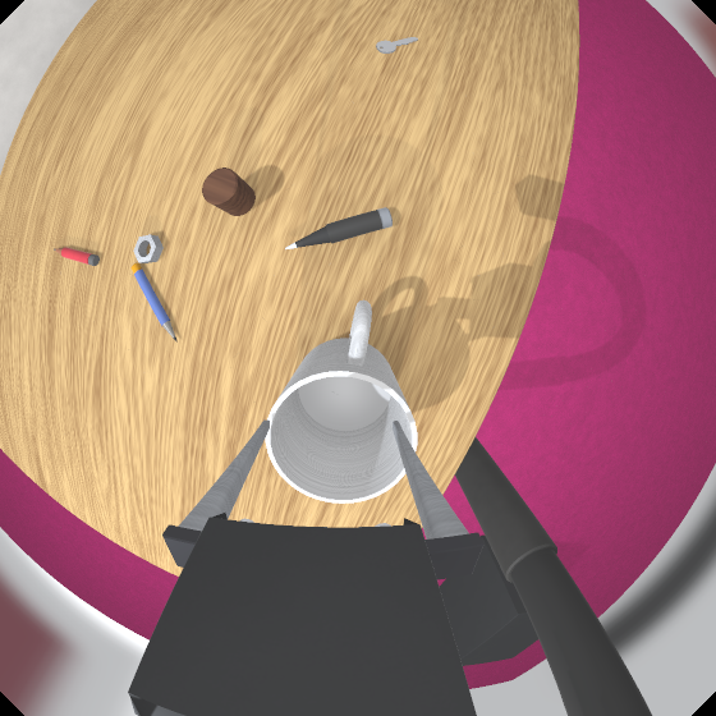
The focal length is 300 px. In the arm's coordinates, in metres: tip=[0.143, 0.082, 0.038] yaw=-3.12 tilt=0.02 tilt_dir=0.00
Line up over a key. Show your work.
Key: pixel (391, 46)
Where the gripper would land: (338, 372)
Gap right in the image ≈ 0.044 m
Gap up in the image ≈ 0.337 m
Image right, in the arm's axes = (cos(yaw), sin(yaw)) = (cos(-3.12), sin(-3.12)) = (-1.000, -0.022)
Image up, in the arm's axes = (-sin(yaw), cos(yaw)) = (0.022, -1.000)
Move = gap right × image right + gap up × image up = 0.044 × (-1.000, -0.022) + 0.337 × (0.022, -1.000) = (-0.037, -0.338) m
New position = tip + move = (0.143, 0.082) + (-0.037, -0.338) = (0.106, -0.256) m
Distance to move = √((-0.037)² + (-0.338)²) = 0.340 m
Already lined up (within 0.02 m)? 0.340 ≥ 0.02, so no
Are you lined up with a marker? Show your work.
Marker: pixel (347, 228)
Where the gripper would land: (338, 372)
Gap right in the image ≈ 0.006 m
Gap up in the image ≈ 0.122 m
Image right, in the arm's axes = (cos(yaw), sin(yaw)) = (cos(-3.12), sin(-3.12)) = (-1.000, -0.022)
Image up, in the arm's axes = (-sin(yaw), cos(yaw)) = (0.022, -1.000)
Move = gap right × image right + gap up × image up = 0.006 × (-1.000, -0.022) + 0.122 × (0.022, -1.000) = (-0.003, -0.122) m
New position = tip + move = (0.143, 0.082) + (-0.003, -0.122) = (0.140, -0.040) m
Distance to move = √((-0.003)² + (-0.122)²) = 0.122 m
Lined up (within 0.02 m)? 0.122 ≥ 0.02, so no
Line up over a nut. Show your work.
Nut: pixel (143, 248)
Where the gripper would land: (338, 372)
Gap right in the image ≈ -0.195 m
Gap up in the image ≈ 0.120 m
Image right, in the arm's axes = (cos(yaw), sin(yaw)) = (cos(-3.12), sin(-3.12)) = (-1.000, -0.022)
Image up, in the arm's axes = (-sin(yaw), cos(yaw)) = (0.022, -1.000)
Move = gap right × image right + gap up × image up = -0.195 × (-1.000, -0.022) + 0.120 × (0.022, -1.000) = (0.198, -0.116) m
New position = tip + move = (0.143, 0.082) + (0.198, -0.116) = (0.341, -0.034) m
Distance to move = √(0.198² + (-0.116)²) = 0.229 m
Already lined up (within 0.02 m)? 0.229 ≥ 0.02, so no
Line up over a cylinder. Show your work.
Cylinder: pixel (228, 192)
Where the gripper would land: (338, 372)
Gap right in the image ≈ -0.083 m
Gap up in the image ≈ 0.149 m
Image right, in the arm's axes = (cos(yaw), sin(yaw)) = (cos(-3.12), sin(-3.12)) = (-1.000, -0.022)
Image up, in the arm's axes = (-sin(yaw), cos(yaw)) = (0.022, -1.000)
Move = gap right × image right + gap up × image up = -0.083 × (-1.000, -0.022) + 0.149 × (0.022, -1.000) = (0.086, -0.147) m
New position = tip + move = (0.143, 0.082) + (0.086, -0.147) = (0.229, -0.065) m
Distance to move = √(0.086² + (-0.147)²) = 0.170 m
Already lined up (within 0.02 m)? 0.170 ≥ 0.02, so no
